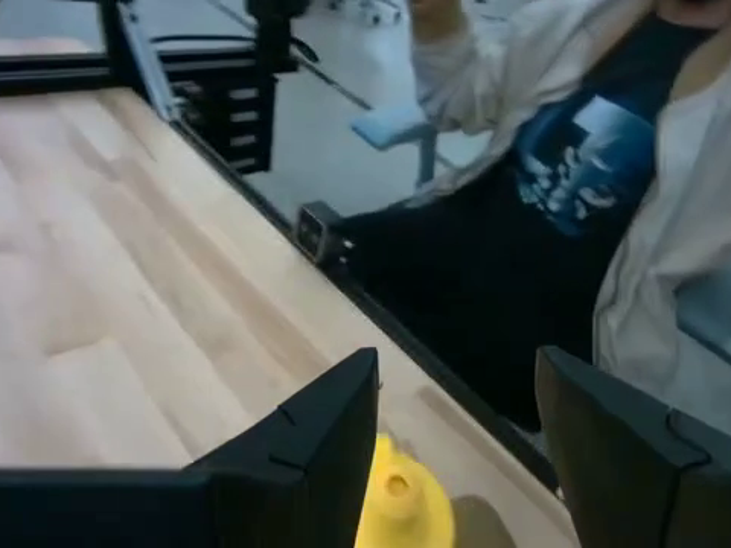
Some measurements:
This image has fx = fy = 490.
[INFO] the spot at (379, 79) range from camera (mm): 3202
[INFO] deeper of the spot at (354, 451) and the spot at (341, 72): spot at (341, 72)
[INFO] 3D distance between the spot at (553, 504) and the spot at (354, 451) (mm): 333
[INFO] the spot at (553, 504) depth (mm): 346
